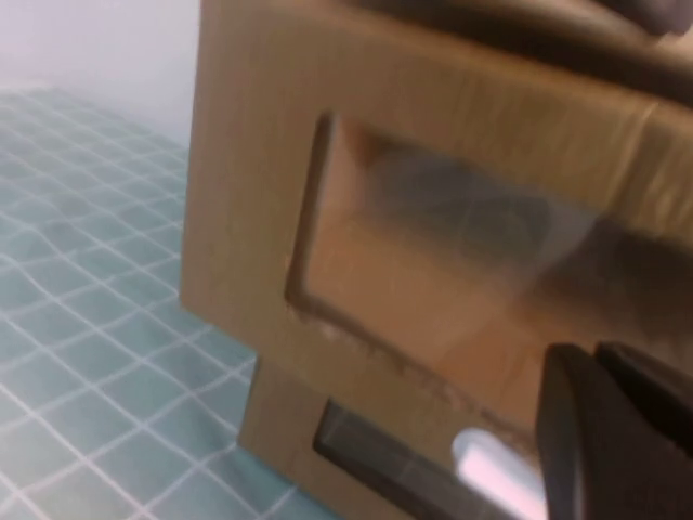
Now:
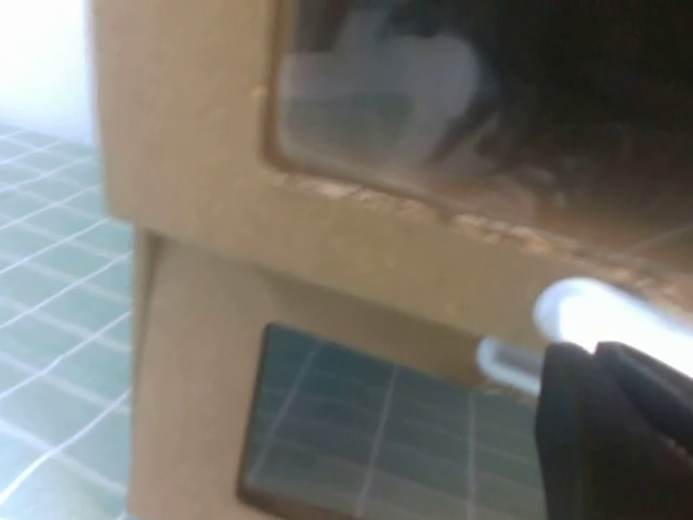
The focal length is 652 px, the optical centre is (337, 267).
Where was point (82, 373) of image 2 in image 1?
[215, 345]
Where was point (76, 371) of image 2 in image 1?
[211, 342]
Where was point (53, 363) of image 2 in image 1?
[196, 334]
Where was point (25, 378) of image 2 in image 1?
[177, 340]
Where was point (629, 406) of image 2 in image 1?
on the gripper
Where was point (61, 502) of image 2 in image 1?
[195, 428]
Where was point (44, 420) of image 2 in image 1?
[188, 372]
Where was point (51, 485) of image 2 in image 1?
[189, 416]
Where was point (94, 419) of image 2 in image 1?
[221, 379]
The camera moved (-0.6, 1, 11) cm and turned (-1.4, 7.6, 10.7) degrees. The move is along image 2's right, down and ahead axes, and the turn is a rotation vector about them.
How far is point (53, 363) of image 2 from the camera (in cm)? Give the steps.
In image 1: (196, 334)
Lens distortion: small
With the camera's turn undone = (196, 334) rotated by (1.4, -7.6, -10.7) degrees = (117, 354)
Parallax in x = 117 - 53 = 64 px
Pixels from centre = 117 - 337 = -220 px
Depth = (focal length * move right - pixels from centre * move ahead) / parallax = (652 * (-0.6) - (-220) * 11) / 64 = (-391.2 - (-2420)) / 64 = 2028.8 / 64 = 31.7 cm
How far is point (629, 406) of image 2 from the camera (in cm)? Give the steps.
In image 1: it moves with the camera, so can't triangulate
Estimated depth ~ 7.8 cm
